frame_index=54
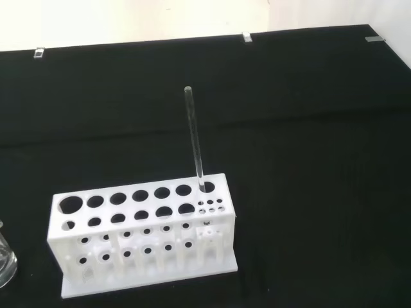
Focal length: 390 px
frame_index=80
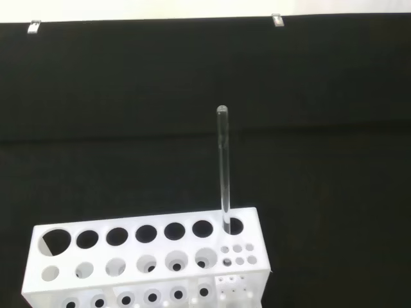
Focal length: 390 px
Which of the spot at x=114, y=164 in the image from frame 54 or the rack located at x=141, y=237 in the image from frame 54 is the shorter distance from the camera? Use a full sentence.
It looks like the rack located at x=141, y=237 in the image from frame 54 is nearer.
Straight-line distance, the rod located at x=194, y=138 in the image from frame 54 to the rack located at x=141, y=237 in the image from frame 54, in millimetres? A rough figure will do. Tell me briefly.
The distance is about 153mm.
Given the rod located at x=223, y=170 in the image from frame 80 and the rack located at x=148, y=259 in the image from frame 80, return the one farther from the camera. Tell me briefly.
Probably the rack.
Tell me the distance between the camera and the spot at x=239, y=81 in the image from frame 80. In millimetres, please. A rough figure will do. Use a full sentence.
The camera is 702mm from the spot at x=239, y=81 in the image from frame 80.
